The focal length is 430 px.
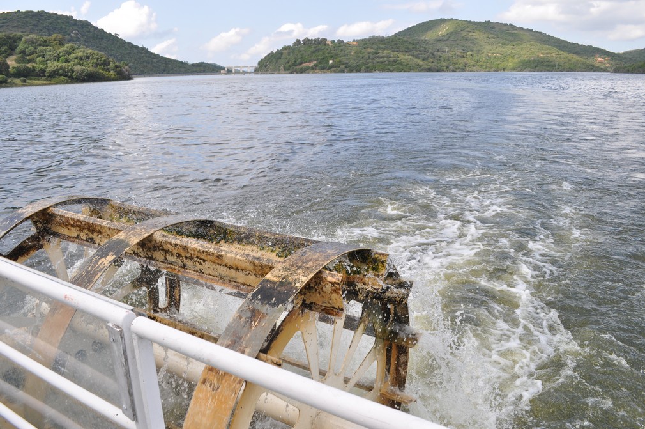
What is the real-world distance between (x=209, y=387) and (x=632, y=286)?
6133 millimetres

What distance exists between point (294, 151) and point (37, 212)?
34.9 feet

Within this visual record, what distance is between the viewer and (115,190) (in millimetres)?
10883

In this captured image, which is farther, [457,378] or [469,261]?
[469,261]

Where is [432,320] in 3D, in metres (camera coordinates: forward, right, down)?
(5.53, 1.42, 1.36)

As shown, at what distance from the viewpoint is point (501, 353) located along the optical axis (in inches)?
193

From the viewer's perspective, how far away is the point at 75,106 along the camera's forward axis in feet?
103

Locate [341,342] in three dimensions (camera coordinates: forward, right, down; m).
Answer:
(5.40, 0.24, 1.61)

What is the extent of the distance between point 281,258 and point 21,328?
2.29 metres

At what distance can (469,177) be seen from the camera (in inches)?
464

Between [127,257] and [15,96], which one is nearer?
[127,257]

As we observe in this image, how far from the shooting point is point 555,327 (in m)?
5.30

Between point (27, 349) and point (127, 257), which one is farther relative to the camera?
point (127, 257)

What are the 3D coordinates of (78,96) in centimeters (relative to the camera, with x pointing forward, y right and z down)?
(4056, -2306, -1109)

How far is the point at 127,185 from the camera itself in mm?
11328

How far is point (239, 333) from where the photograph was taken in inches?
116

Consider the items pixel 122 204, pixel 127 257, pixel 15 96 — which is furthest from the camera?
pixel 15 96

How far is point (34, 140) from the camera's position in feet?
57.8

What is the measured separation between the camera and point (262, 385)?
119cm

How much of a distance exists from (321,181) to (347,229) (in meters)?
3.48

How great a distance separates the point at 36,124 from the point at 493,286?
953 inches

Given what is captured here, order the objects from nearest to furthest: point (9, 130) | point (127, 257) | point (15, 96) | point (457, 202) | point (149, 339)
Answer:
point (149, 339)
point (127, 257)
point (457, 202)
point (9, 130)
point (15, 96)

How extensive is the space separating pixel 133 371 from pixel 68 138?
1978 centimetres
